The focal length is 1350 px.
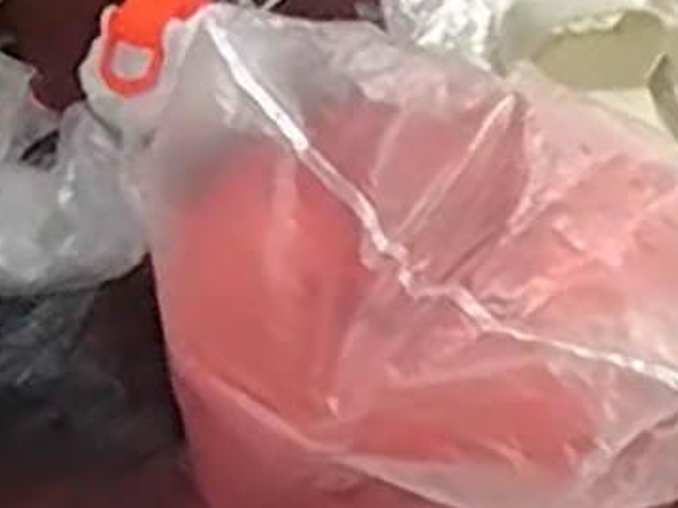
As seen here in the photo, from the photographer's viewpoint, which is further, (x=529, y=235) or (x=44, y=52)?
(x=44, y=52)

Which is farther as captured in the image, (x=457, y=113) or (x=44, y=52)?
(x=44, y=52)

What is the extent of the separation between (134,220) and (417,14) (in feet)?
1.252

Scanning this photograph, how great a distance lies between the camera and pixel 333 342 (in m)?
0.601

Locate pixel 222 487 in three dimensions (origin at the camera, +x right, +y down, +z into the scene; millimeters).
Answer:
(-55, 109, 625)

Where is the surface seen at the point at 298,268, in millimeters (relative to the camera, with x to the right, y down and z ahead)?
(-19, 7, 624)

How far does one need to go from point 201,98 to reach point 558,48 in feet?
1.094

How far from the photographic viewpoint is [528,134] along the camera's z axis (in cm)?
67.8

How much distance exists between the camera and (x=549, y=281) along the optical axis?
0.618 meters

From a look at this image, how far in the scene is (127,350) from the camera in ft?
2.317

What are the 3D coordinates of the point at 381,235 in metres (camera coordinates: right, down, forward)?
(0.019, -0.008, 0.619)

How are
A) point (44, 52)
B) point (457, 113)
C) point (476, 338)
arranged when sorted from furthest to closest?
point (44, 52) → point (457, 113) → point (476, 338)

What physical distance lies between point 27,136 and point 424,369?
35.0 centimetres

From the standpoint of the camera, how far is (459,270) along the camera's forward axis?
2.031ft

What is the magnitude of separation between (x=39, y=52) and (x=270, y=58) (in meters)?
0.529

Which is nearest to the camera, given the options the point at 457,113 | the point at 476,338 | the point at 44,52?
the point at 476,338

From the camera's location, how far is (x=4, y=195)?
26.69 inches

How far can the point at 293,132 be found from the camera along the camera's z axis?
65.1 cm

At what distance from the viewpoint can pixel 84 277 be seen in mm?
687

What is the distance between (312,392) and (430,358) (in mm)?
55

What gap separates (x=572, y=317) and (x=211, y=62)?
212 mm

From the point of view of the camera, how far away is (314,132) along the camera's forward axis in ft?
2.141
